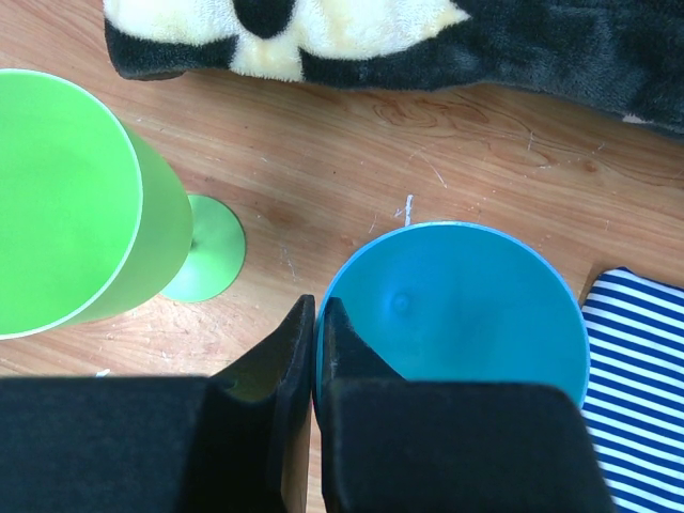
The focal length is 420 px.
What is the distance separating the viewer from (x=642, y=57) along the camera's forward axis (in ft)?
0.521

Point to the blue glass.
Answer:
(460, 310)

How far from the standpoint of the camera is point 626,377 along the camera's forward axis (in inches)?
10.73

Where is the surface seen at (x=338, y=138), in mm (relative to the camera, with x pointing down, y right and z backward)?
(-82, 0, -296)

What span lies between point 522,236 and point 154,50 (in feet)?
0.822

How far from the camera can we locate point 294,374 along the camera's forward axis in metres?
0.080

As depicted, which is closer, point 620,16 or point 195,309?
point 620,16

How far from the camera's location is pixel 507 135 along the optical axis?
29.8cm

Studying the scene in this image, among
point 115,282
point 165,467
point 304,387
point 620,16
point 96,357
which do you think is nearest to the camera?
point 165,467

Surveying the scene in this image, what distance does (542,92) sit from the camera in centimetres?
18.9

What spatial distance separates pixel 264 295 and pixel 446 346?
154mm

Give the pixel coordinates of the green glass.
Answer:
[64,203]

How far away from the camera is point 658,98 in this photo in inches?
6.53

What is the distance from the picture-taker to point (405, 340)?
0.171 meters

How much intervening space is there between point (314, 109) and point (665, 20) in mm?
202

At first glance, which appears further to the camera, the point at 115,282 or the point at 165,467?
the point at 115,282

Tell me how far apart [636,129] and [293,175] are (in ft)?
0.826

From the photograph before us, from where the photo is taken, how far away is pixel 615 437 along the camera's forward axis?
27.2 centimetres

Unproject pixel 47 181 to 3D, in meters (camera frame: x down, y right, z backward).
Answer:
(-0.032, -0.128, -0.181)
